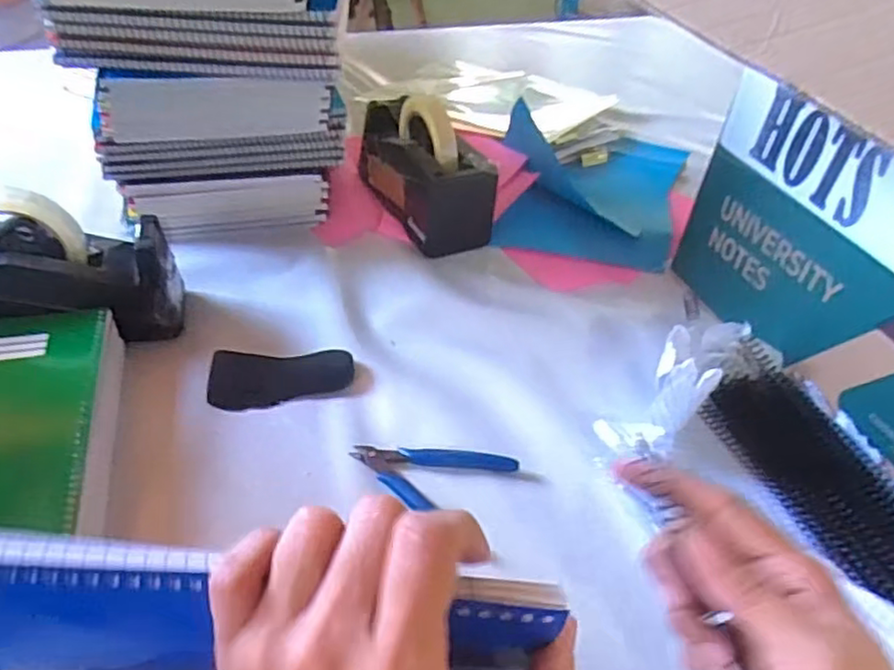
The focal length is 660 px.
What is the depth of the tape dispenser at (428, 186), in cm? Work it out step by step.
Edges: (369, 101), (486, 245)
Physical size ≈ 20.3 cm
Size in pixels = √((486 - 369)² + (245 - 101)²) = 186 px
Depth = focal length × physical size / size in pixels = 660 × 20.3 / 186 = 72.0 cm
